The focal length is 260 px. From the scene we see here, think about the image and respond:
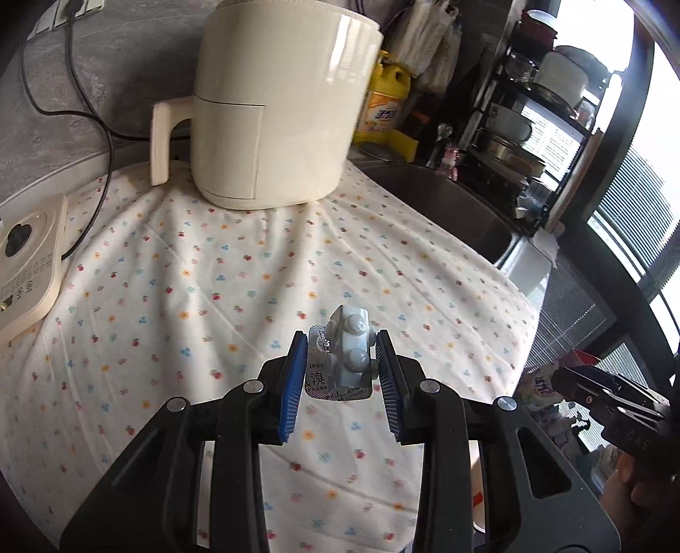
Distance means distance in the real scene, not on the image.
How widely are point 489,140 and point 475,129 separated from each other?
0.355 feet

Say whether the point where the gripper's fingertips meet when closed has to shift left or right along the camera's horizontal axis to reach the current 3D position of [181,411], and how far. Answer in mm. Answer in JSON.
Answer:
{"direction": "left", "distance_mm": 45}

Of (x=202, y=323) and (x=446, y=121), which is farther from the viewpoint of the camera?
(x=446, y=121)

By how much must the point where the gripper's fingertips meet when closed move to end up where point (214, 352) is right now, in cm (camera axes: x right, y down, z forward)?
(-9.5, 2.6, 4.6)

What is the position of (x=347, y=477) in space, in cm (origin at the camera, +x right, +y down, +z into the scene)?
(0.5, 13.9, 13.7)

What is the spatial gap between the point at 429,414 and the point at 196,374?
162mm

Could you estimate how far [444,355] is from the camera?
0.229 metres

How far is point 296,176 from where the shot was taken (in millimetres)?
288

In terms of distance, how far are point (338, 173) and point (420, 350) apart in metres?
0.250

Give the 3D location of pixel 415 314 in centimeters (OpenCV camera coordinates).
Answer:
(7.6, 4.3, 25.5)

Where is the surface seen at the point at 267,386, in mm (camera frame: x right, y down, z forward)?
(-23, 35, 74)

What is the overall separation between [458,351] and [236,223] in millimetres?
274

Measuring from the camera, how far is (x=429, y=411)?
66 millimetres

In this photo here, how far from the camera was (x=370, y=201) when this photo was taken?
0.371 m

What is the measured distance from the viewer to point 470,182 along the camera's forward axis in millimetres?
593

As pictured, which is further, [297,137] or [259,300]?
[297,137]

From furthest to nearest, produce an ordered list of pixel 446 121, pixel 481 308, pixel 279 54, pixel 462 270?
1. pixel 446 121
2. pixel 462 270
3. pixel 481 308
4. pixel 279 54

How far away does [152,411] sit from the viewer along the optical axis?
130 millimetres

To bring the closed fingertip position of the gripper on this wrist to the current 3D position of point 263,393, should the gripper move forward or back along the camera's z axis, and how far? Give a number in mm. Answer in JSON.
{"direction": "back", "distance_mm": 61}

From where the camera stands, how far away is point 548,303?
2.336ft

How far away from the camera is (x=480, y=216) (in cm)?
56.4

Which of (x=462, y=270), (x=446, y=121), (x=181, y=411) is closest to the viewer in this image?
(x=181, y=411)

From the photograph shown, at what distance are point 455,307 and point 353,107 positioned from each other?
261mm

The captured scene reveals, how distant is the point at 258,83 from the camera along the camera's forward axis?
186 mm

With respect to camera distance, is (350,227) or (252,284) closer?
(252,284)

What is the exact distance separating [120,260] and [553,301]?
3.624ft

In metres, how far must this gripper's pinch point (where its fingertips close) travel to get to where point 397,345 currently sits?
0.111
